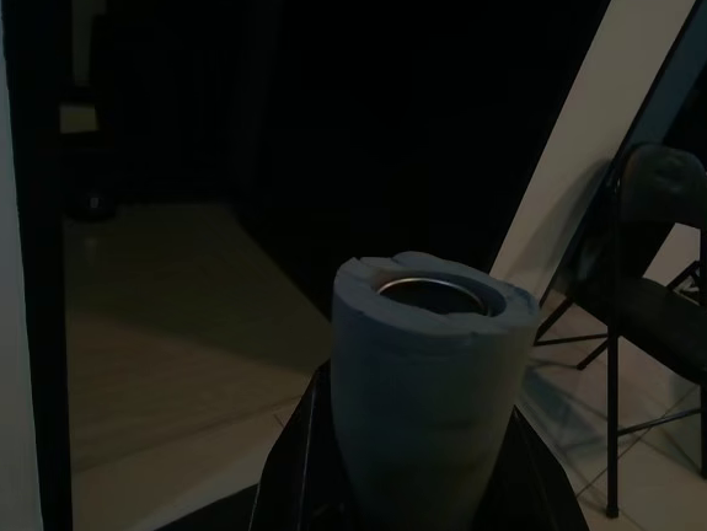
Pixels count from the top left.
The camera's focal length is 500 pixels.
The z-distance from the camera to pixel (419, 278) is 8cm.
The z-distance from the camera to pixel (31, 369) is 48cm.
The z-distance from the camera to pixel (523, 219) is 95cm.
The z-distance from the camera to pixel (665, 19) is 89cm.
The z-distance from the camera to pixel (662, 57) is 95cm.
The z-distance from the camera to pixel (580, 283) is 108cm.
